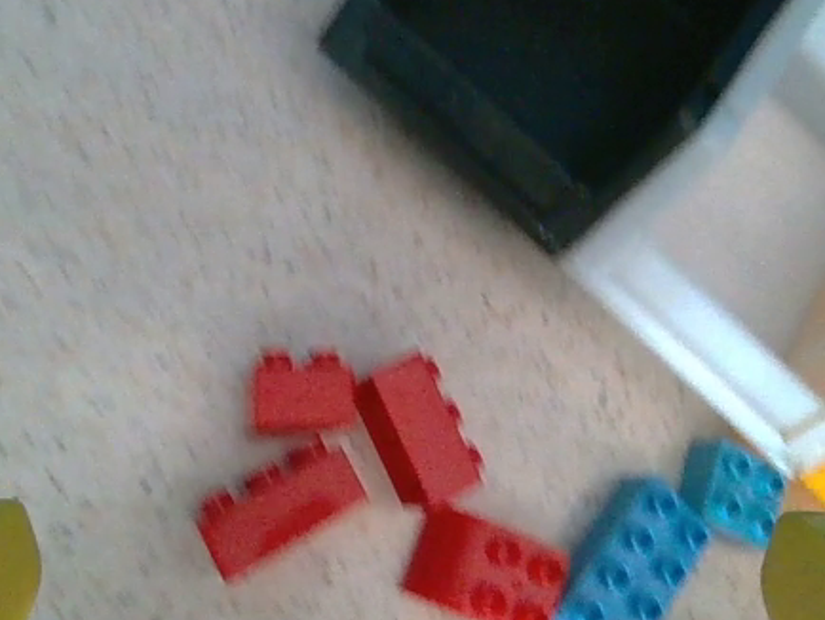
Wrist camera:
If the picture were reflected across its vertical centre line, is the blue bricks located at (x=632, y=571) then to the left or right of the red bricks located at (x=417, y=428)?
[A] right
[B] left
B
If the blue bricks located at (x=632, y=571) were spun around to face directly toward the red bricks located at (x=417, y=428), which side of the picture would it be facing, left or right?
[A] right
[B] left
B
